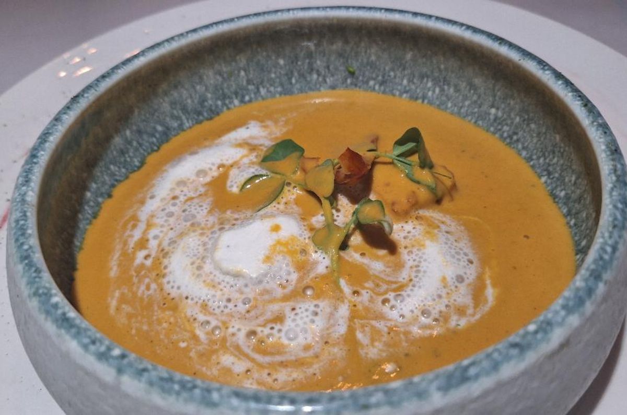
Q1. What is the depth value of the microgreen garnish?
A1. 22.3 cm.

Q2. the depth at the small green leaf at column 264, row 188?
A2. 23.9 cm.

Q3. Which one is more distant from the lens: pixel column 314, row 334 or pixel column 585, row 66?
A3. Pixel column 585, row 66.

